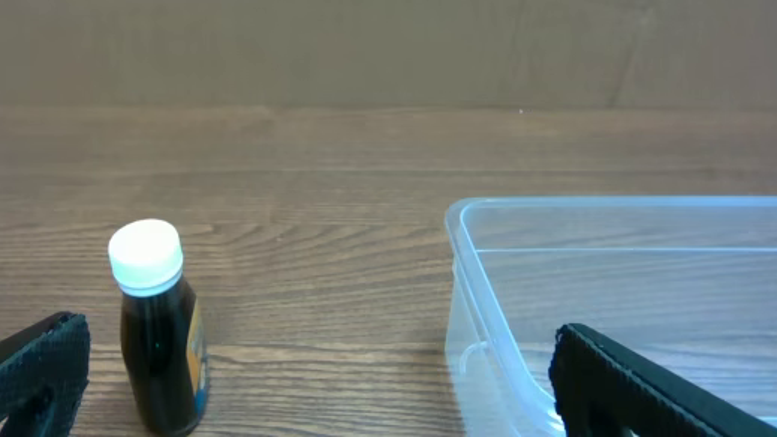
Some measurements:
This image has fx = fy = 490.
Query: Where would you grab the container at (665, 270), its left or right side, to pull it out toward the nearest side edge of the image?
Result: right
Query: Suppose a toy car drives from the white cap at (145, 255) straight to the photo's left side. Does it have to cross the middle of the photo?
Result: no
